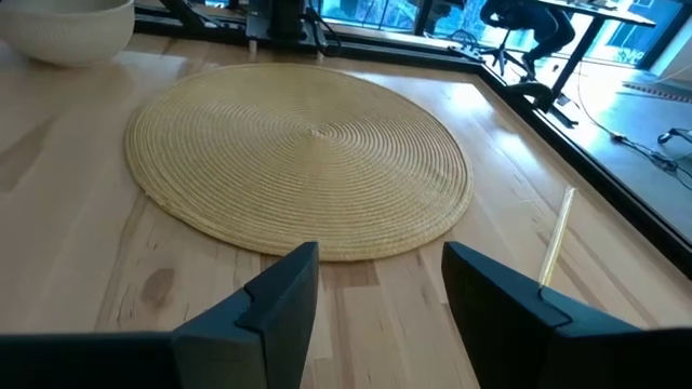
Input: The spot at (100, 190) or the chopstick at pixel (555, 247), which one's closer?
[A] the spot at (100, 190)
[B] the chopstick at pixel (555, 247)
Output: A
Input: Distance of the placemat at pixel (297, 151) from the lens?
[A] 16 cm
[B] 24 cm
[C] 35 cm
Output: C
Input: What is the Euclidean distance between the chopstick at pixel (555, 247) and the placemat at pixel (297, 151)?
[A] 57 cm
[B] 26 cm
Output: B
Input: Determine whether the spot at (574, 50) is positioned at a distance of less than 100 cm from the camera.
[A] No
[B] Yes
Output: A
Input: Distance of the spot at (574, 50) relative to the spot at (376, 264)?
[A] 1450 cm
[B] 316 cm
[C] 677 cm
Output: B
